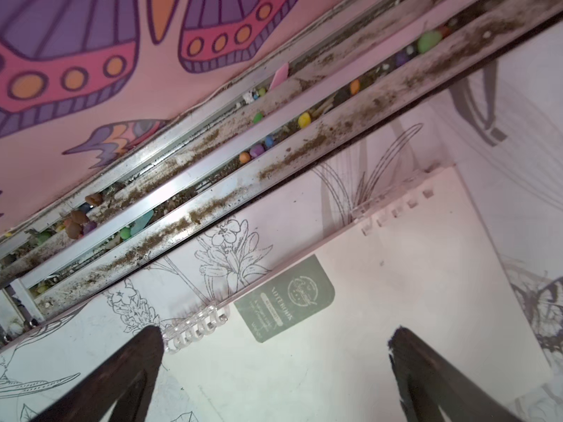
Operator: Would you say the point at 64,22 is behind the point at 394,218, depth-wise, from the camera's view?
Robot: No.
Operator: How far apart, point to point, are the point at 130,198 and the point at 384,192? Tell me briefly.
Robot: Measured in 3D, the distance from the point at 130,198 to the point at 384,192 is 20.1cm.
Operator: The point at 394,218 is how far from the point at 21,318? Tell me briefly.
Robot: As the crow flies, the point at 21,318 to the point at 394,218 is 29.2cm.
